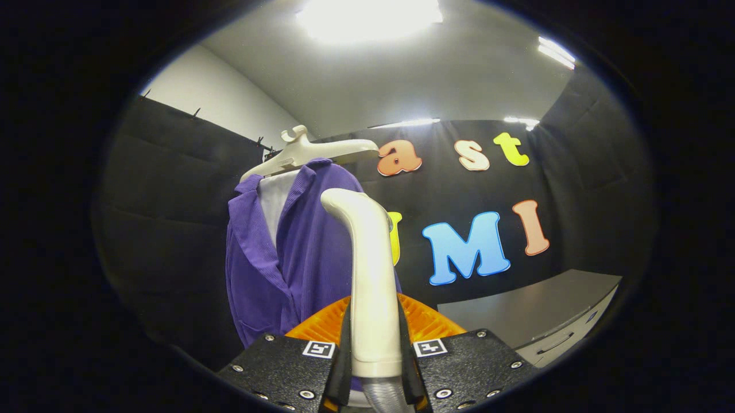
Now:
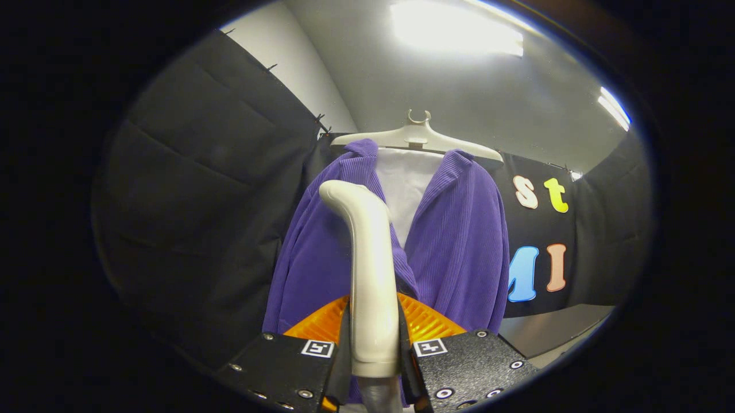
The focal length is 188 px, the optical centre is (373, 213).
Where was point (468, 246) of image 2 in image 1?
[321, 250]
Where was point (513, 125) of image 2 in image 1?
[459, 89]
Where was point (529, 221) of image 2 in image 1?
[482, 185]
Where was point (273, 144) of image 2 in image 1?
[222, 181]
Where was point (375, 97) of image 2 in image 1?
[313, 99]
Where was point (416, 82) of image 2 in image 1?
[346, 75]
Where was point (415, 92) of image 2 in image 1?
[349, 84]
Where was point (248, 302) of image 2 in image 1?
hidden
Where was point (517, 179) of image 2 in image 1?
[458, 144]
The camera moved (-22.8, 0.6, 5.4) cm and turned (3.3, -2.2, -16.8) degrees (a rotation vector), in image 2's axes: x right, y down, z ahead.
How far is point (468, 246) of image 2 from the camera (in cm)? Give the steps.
Match in image 1: (321, 250)
Lens distortion: too large to triangulate
Depth ≈ 24.0 cm
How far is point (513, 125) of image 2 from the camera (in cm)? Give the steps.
Match in image 1: (459, 89)
Lens distortion: too large to triangulate
Depth ≈ 183.6 cm
